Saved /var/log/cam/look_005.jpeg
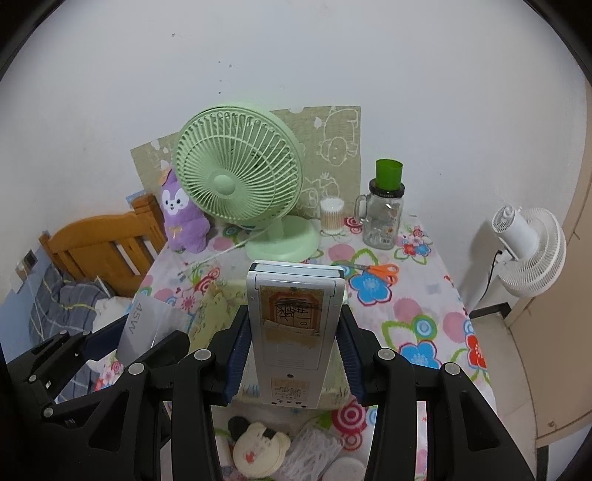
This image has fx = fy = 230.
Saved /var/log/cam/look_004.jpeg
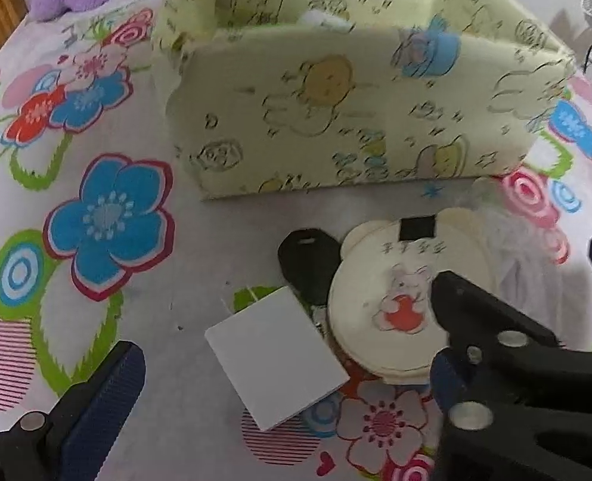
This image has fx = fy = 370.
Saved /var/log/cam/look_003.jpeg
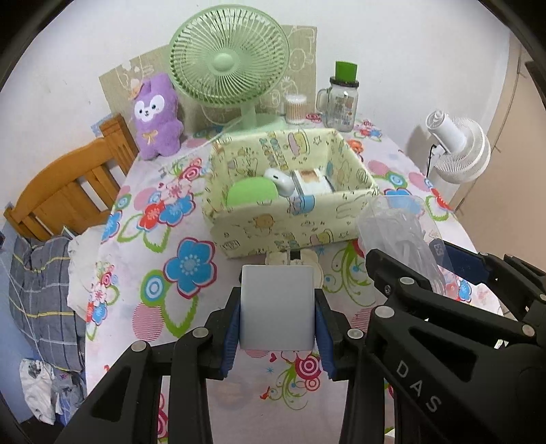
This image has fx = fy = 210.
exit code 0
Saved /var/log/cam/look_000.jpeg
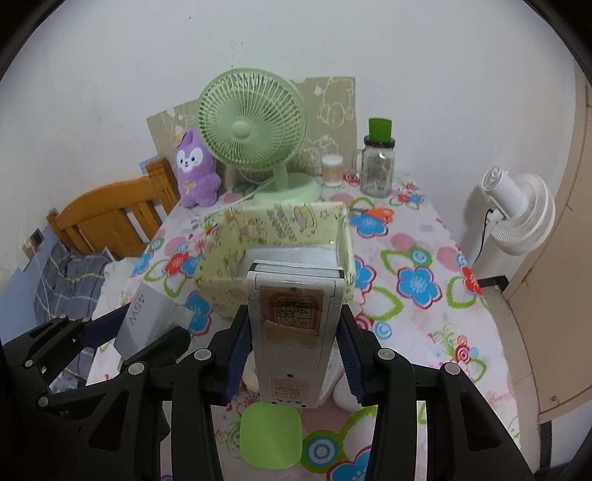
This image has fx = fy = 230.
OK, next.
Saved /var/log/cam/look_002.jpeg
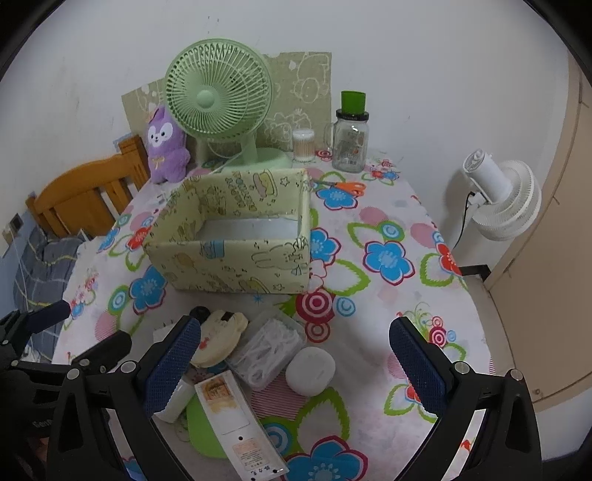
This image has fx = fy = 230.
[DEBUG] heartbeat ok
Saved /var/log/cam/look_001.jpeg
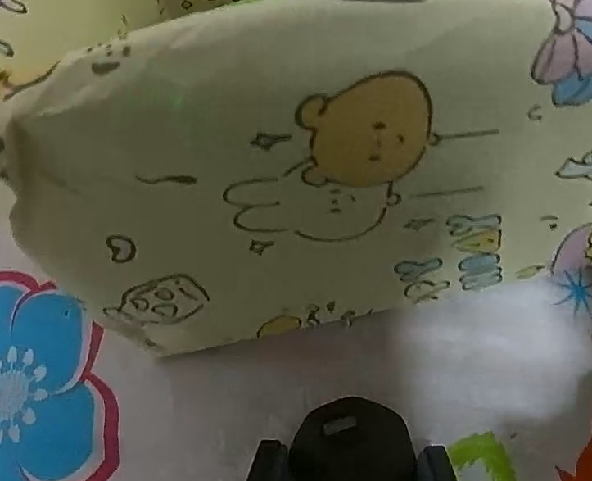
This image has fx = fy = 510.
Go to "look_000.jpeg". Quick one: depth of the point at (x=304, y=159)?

About 60.8 cm from the camera.

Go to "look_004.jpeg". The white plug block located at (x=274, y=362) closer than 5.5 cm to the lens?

No.

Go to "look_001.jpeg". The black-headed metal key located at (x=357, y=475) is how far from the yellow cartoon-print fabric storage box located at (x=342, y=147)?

7.7 cm or so.

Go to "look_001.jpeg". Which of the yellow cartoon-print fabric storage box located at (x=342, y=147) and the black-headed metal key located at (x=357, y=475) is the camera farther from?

The black-headed metal key is deeper.

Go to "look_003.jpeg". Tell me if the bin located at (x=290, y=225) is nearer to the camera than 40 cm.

Yes.

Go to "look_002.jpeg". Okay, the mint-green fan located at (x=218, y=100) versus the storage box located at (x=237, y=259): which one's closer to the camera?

The storage box is closest.

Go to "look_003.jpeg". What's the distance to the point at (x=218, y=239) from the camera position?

The depth is 23.6 cm.

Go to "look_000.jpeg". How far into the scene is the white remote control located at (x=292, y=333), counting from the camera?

I'd say 10.8 cm.

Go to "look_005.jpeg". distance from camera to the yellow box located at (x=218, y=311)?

Close to 32.6 cm.

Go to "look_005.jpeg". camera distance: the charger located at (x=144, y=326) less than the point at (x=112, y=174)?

Yes.

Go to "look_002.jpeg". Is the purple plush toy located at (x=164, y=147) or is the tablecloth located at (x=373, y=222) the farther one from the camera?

That's the purple plush toy.

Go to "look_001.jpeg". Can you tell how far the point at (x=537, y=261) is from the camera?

Somewhere near 12.4 cm.

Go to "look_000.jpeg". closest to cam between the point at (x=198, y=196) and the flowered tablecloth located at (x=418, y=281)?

It's the flowered tablecloth located at (x=418, y=281).

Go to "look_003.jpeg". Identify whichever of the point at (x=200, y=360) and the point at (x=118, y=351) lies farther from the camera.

The point at (x=118, y=351) sits farther back.

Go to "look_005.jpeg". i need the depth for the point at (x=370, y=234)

Around 46.2 cm.

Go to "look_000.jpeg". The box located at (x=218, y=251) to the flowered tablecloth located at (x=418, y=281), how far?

About 32.2 cm apart.

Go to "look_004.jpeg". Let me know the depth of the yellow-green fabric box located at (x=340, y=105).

It's about 14.0 cm away.

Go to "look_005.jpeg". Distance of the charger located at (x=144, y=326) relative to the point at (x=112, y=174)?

That's roughly 66.5 cm.

